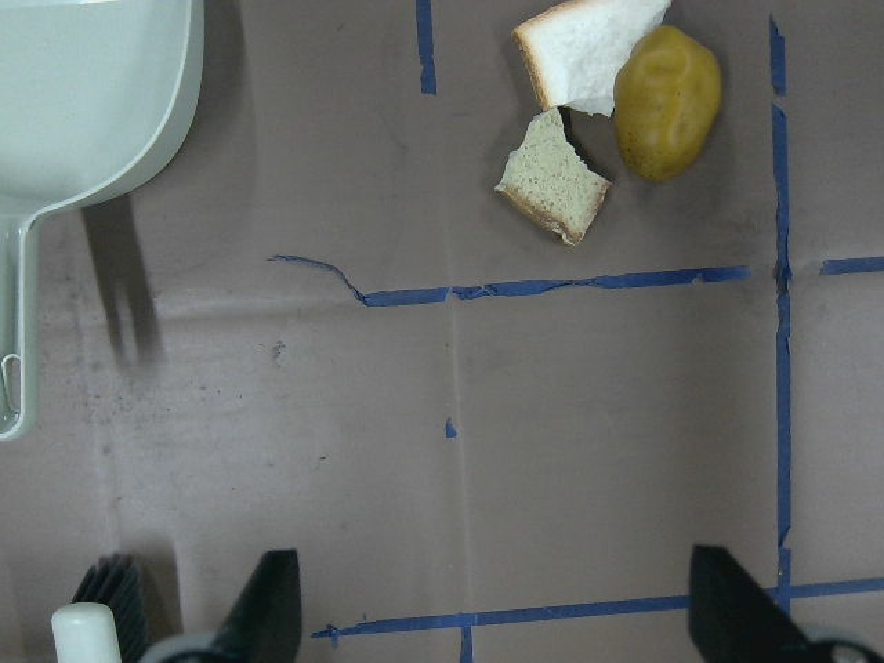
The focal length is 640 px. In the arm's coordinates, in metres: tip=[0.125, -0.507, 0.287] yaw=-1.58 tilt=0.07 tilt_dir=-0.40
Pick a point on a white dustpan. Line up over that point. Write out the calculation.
White dustpan: pixel (100, 76)
Going straight down, the gripper lands at: (452, 395)
Gap right in the picture ≈ -0.229 m
Gap up in the picture ≈ 0.221 m
Picture right, in the arm's axes = (cos(yaw), sin(yaw)) = (cos(-1.58), sin(-1.58)) = (-0.009, -1.000)
Picture up, in the arm's axes = (-sin(yaw), cos(yaw)) = (1.000, -0.009)
Move = gap right × picture right + gap up × picture up = -0.229 × (-0.009, -1.000) + 0.221 × (1.000, -0.009) = (0.223, 0.227) m
Goal = tip + move = (0.125, -0.507) + (0.223, 0.227) = (0.348, -0.280) m
Distance to move = √(0.223² + 0.227²) = 0.318 m
Lined up before moving (within 0.02 m)? 0.318 ≥ 0.02, so no
